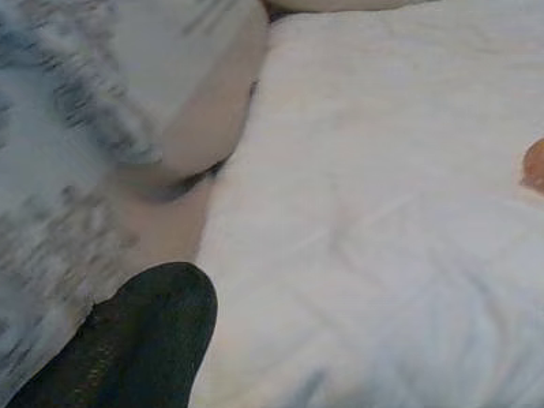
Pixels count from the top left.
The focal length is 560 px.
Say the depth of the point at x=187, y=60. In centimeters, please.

It's roughly 66.4 cm from the lens.

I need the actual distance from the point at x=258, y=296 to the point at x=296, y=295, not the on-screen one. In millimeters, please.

approx 30 mm

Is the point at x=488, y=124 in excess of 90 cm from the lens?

no

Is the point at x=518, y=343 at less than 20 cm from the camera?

no

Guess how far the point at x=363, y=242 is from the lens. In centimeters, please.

Its depth is about 48.0 cm.

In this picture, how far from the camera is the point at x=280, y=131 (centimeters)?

72.2 cm, roughly.

